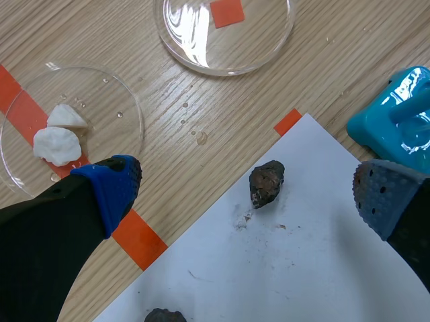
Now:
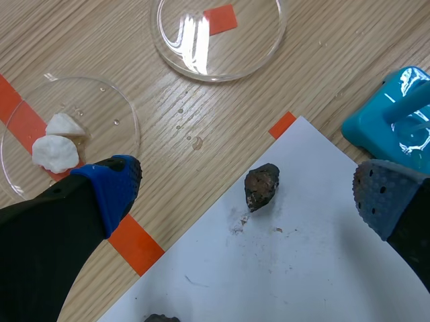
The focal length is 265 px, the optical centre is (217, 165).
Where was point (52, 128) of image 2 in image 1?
[54, 119]
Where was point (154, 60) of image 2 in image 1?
[158, 52]
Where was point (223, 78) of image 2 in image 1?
[229, 72]
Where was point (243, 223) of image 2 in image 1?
[247, 219]
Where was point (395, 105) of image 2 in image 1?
[402, 105]
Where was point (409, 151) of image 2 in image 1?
[412, 151]
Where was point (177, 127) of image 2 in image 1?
[182, 122]
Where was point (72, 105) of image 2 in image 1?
[74, 96]
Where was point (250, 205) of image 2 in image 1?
[254, 202]
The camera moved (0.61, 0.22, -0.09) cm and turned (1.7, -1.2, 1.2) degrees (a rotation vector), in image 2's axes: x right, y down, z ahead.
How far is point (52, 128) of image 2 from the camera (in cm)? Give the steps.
In image 1: (54, 119)
Lens distortion: small
With the camera's turn undone = (54, 119) rotated by (-1.7, 1.2, -1.2) degrees = (61, 131)
Shift in x = 61 - 52 = 9 px, too small to triangulate
Depth by eye ≈ 15.8 cm
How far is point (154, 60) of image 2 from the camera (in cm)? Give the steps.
In image 1: (158, 52)
Lens distortion: small
With the camera's turn undone = (158, 52) rotated by (-1.7, 1.2, -1.2) degrees = (162, 63)
Shift in x = 162 - 154 = 8 px, too small to triangulate
Depth by eye ≈ 17.8 cm
